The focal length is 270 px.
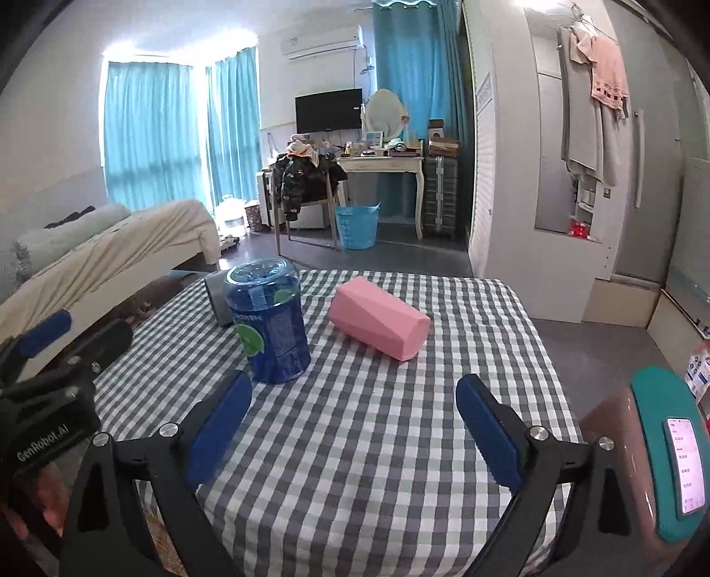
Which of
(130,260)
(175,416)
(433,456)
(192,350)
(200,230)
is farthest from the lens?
(200,230)

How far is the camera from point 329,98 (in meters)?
2.22

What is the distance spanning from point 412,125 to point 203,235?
2.04m

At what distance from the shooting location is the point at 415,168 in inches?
79.64

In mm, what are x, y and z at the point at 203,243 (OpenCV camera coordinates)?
(-955, -347, 1523)

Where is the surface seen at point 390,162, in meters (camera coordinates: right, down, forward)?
(0.292, -1.121, 2.061)

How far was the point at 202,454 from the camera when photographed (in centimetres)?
6.5

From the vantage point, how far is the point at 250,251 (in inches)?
88.81

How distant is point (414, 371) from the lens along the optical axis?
0.27 meters

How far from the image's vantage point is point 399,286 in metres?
0.41

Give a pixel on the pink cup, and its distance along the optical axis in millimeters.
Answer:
(380, 318), 268 millimeters

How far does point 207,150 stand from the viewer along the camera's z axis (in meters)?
2.96

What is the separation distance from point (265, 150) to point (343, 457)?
338.9 cm

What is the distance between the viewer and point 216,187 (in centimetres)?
323.2

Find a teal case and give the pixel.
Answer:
[670,462]

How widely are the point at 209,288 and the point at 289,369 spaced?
0.513 ft

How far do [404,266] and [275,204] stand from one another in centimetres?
104.4

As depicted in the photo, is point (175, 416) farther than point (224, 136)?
No

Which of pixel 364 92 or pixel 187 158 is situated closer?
pixel 364 92
